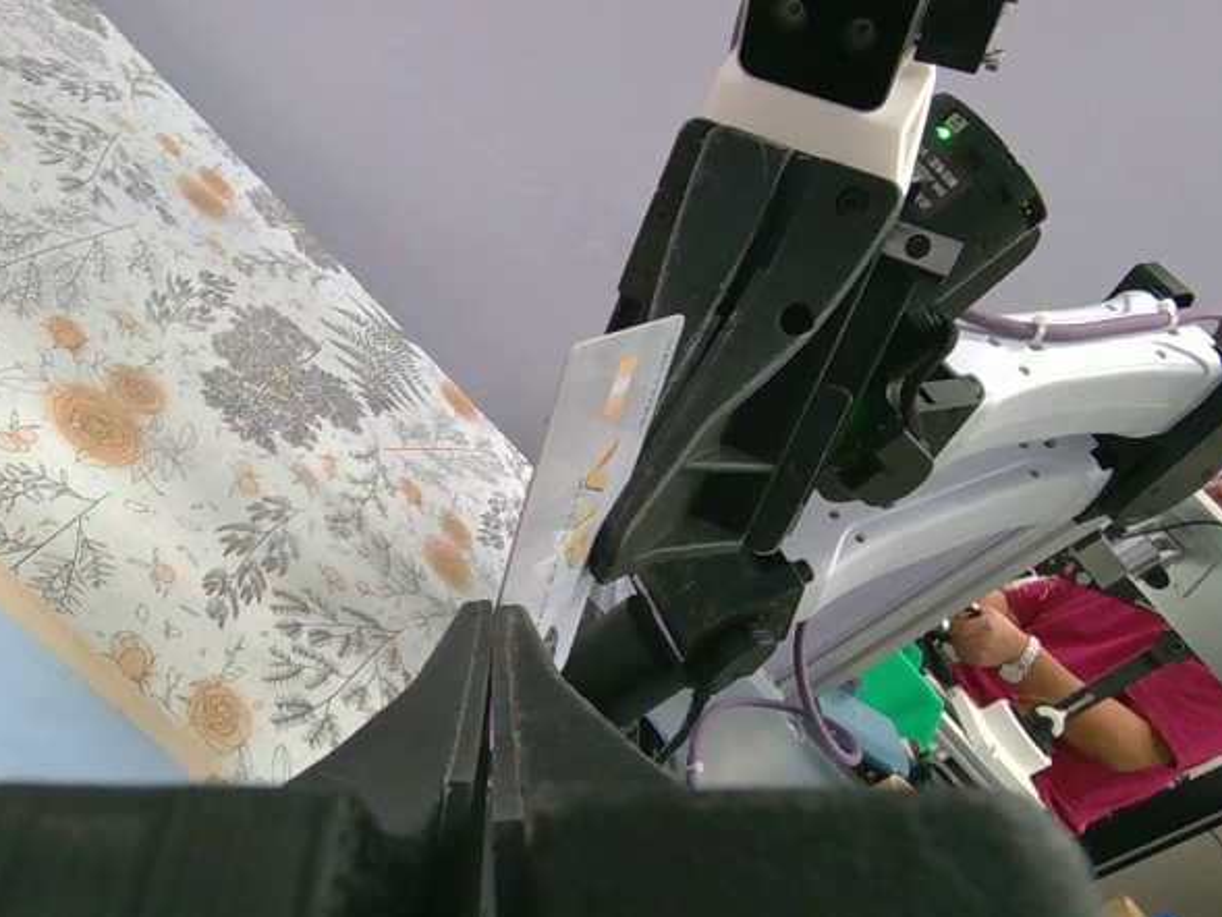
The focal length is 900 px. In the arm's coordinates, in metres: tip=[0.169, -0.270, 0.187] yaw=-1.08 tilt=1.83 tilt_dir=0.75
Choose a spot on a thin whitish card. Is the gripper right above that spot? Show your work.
Thin whitish card: at (617, 368)
Spot straight below the gripper: below the image
Error right in the image ≈ -0.008 m
Error up in the image ≈ 0.027 m
Image right, in the arm's axes = (cos(yaw), sin(yaw)) = (cos(-1.08), sin(-1.08)) = (0.471, -0.882)
Image up, in the arm's axes = (-sin(yaw), cos(yaw)) = (0.882, 0.471)
Move = error right × image right + error up × image up = -0.008 × (0.471, -0.882) + 0.027 × (0.882, 0.471) = (0.020, 0.020) m
Goal = tip + move = (0.169, -0.270) + (0.020, 0.020) = (0.189, -0.250) m
Distance to move = √(0.020² + 0.020²) = 0.028 m
Lined up (within 0.02 m)? 0.028 ≥ 0.02, so no
